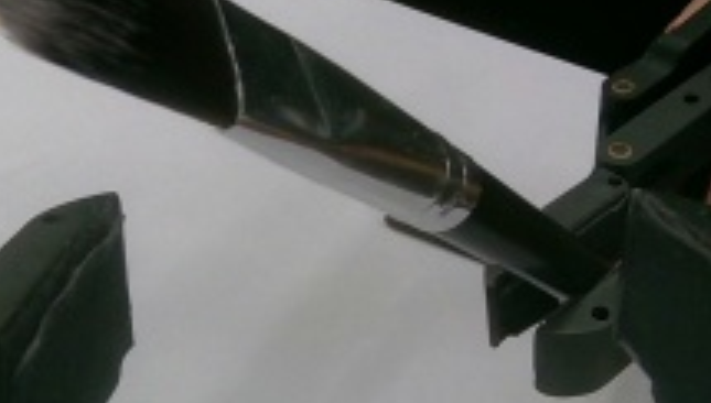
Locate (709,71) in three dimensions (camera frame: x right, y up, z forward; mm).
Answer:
(83, 31, 175)

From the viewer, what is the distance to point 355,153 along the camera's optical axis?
0.242 feet

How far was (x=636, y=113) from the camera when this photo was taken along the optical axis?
0.176 meters

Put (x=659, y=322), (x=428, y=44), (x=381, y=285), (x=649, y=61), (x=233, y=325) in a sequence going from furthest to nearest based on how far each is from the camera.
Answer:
(x=428, y=44) > (x=381, y=285) > (x=233, y=325) > (x=649, y=61) > (x=659, y=322)

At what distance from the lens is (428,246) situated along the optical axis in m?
0.308

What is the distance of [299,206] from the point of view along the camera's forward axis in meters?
0.316

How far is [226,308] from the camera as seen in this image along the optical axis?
26.0 cm

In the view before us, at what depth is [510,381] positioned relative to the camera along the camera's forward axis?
10.06 inches

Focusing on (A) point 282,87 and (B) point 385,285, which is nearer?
(A) point 282,87

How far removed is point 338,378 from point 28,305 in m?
0.187

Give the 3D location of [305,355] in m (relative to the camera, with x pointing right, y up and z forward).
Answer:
(-0.018, -0.053, 0.249)

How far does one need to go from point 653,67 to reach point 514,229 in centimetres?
9.3

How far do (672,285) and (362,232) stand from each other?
228 mm

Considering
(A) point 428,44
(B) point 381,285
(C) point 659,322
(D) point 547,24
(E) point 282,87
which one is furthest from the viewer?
(D) point 547,24

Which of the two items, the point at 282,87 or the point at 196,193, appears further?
the point at 196,193

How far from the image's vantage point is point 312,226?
307mm

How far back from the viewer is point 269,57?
0.063 metres

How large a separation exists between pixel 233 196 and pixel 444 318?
10.7 cm

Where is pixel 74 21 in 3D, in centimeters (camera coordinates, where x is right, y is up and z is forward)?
(-1.9, 1.2, 4.6)

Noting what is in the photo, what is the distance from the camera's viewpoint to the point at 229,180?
1.059ft

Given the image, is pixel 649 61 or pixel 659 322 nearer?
pixel 659 322
